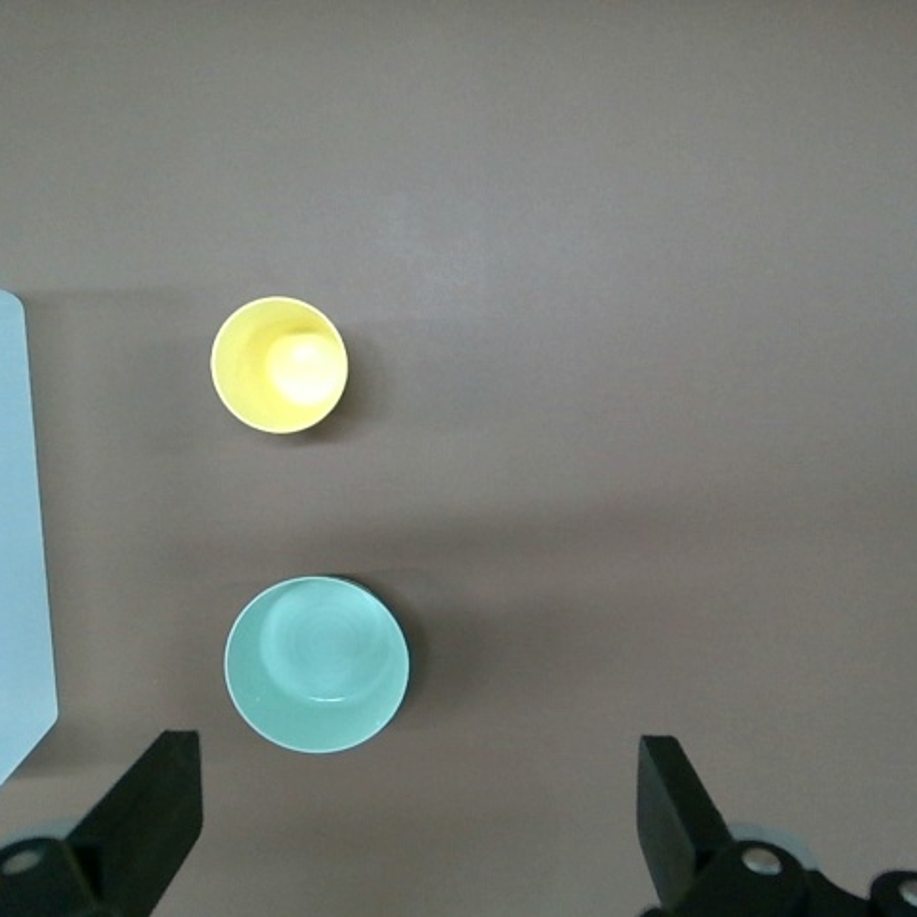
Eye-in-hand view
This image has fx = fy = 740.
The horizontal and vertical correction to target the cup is 0.117 metres to the left and 0.100 metres up.
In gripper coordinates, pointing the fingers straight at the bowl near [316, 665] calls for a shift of 0.098 metres to the left and 0.108 metres down.
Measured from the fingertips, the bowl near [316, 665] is 0.375 metres away.
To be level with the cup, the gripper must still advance 0.332 metres.
